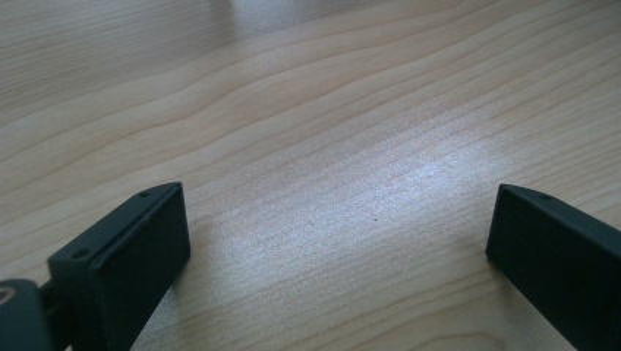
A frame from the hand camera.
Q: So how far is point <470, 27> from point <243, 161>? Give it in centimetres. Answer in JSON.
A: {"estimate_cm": 12.0}
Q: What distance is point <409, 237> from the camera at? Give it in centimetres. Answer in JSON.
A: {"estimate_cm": 10.0}
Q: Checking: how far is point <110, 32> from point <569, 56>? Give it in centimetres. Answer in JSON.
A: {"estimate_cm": 20.3}
